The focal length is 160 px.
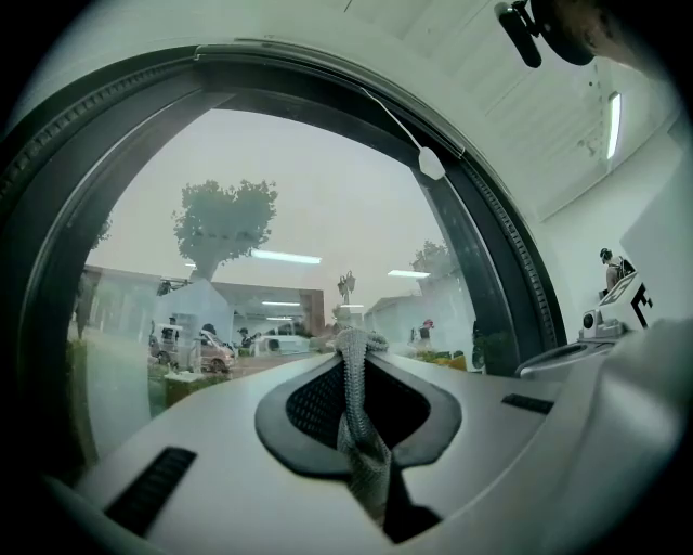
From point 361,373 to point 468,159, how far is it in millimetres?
711

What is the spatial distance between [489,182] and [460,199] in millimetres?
117

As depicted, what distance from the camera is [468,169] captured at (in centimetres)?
42.7

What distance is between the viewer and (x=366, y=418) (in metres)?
0.08

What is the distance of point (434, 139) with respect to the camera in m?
0.38

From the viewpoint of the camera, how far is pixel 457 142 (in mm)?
416

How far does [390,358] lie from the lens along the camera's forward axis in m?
0.09

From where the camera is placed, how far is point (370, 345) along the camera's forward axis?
0.322 feet

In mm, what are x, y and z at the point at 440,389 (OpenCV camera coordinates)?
(37, 47, 54)

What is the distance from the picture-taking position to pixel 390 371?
7.6cm

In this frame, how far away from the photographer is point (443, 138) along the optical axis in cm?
38.8

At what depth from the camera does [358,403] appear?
0.08m

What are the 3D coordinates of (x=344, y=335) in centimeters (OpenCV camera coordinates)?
(-0.3, 3.8, 10.0)

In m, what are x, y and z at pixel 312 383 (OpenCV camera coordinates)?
(-0.017, 0.050, 0.067)

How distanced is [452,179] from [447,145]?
12.6cm
